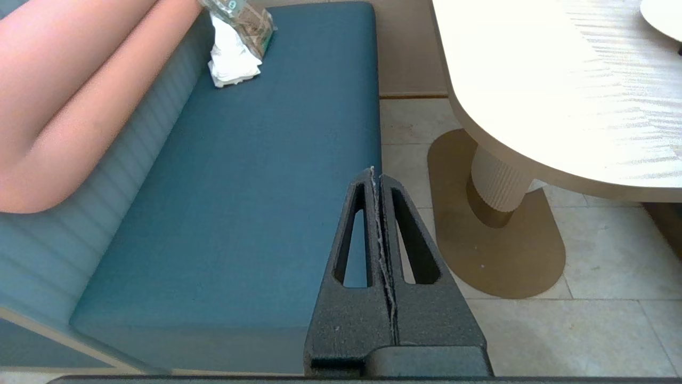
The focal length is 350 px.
1. Between the bench seat at [256, 202] and the point at [482, 218], which is further from where the shot was taken?
point at [482, 218]
2. Give me the depth of the point at [279, 232]. [inches]
23.3
3. I'd like to know the distance between the point at [296, 248] and the bench seat at [256, 202]. [inches]
5.1
4. Give me the range from the camera to the point at [609, 175]. [inches]
11.8
5. From where this photo was taken, how far away is the point at [544, 223] (inches)?
40.9
6. depth from camera for the point at [464, 146]
[inches]
49.5
7. Pick the farther one: the point at [512, 119] or the point at [296, 248].
point at [296, 248]
